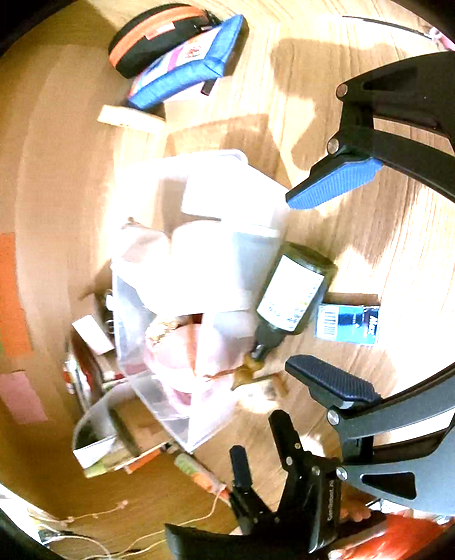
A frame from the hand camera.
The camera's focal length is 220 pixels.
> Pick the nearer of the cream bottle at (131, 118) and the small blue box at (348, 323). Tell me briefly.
The small blue box is the nearer one.
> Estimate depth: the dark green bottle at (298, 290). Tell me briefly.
Roughly 0.123m.
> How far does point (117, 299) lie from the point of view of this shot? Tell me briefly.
That's 0.231m.
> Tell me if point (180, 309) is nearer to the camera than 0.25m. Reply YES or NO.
YES
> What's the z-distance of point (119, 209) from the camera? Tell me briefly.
Close to 0.197m.
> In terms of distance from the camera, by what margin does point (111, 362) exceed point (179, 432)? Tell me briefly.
Point (111, 362) sits 0.103m further back.
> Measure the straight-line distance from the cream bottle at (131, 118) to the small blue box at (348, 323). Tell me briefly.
roughly 0.346m
